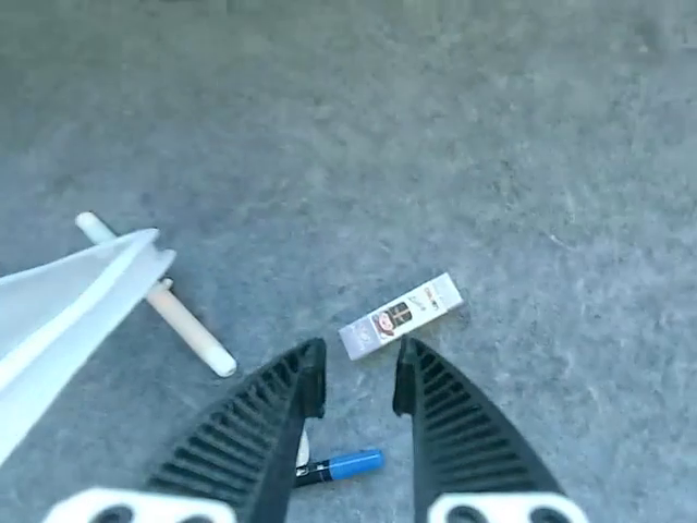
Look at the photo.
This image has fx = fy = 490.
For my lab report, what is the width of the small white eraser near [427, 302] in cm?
Roughly 1.7 centimeters.

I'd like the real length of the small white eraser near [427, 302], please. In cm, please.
Roughly 6.0 centimeters.

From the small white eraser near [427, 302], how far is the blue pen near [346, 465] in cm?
Roughly 8.6 centimeters.

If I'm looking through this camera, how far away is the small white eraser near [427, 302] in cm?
Roughly 23.2 centimeters.

